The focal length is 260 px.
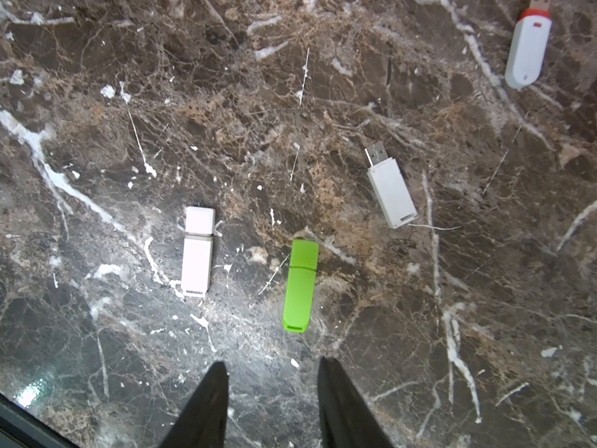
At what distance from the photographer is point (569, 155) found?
0.644ft

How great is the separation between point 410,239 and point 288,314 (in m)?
0.097

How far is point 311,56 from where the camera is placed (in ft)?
0.580

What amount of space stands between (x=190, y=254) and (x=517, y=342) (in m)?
0.238

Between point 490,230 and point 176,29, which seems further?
point 490,230

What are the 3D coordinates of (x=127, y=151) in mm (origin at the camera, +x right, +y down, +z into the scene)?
(-118, -46, 170)

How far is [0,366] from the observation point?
0.172 meters

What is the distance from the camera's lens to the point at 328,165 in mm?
182

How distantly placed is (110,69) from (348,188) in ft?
0.585

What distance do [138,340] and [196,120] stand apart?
0.152 meters

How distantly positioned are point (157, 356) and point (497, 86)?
294mm

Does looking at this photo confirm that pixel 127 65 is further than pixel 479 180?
No

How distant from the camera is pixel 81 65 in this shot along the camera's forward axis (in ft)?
0.537

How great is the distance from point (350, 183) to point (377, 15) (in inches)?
4.10

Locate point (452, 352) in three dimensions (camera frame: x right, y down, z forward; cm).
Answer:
(10.9, 8.6, 19.9)

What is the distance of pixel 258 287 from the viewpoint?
0.603 feet

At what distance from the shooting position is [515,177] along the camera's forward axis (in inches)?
7.64

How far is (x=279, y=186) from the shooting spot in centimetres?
18.1

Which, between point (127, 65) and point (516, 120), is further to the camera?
point (516, 120)

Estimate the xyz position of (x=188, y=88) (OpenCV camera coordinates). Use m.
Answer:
(-0.075, -0.086, 0.171)

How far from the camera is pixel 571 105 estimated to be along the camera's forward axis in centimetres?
19.4
